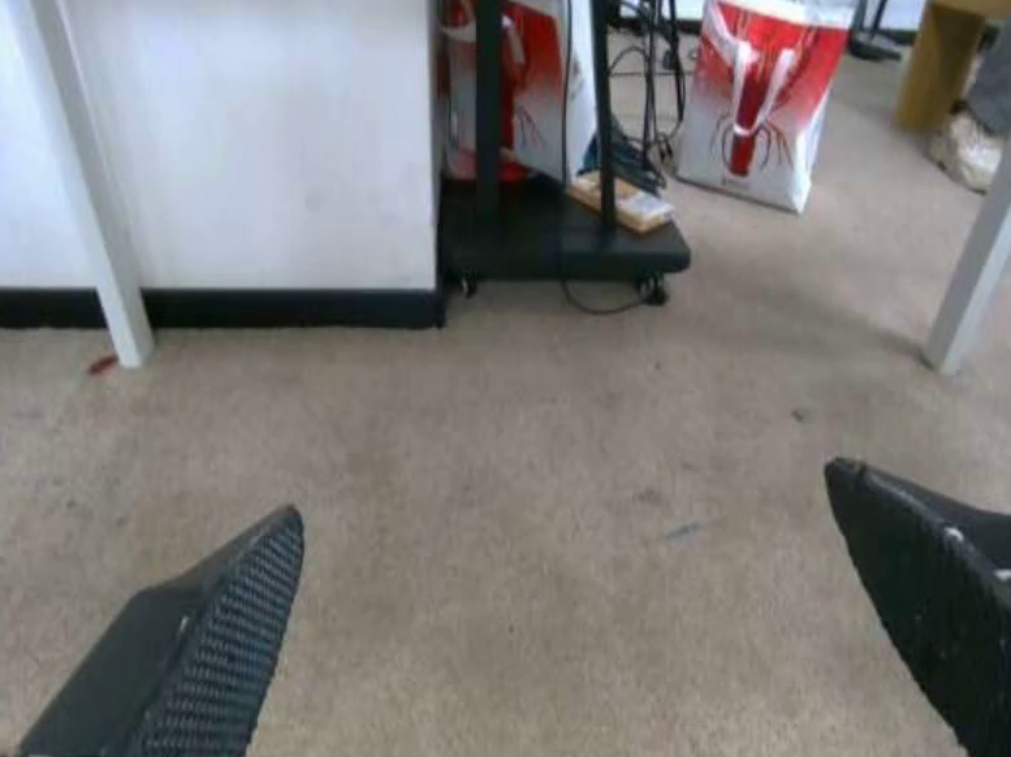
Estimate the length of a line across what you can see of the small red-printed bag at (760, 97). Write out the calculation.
Real size: about 28.3 cm
Edge pixels: (689, 82), (825, 112)
Apparent size = sqrt((825 - 689)^2 + (112 - 82)^2) = 139 px
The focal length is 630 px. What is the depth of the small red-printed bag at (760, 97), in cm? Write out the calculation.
Depth = focal length * real size / apparent size = 630 * 28.3 / 139 = 128.3 cm
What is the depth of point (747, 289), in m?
1.12
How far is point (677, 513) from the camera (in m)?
0.73
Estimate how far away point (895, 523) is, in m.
0.10
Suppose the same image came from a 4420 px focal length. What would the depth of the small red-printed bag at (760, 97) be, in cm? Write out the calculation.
Depth = focal length * real size / apparent size = 4420 * 28.3 / 139 = 899.9 cm
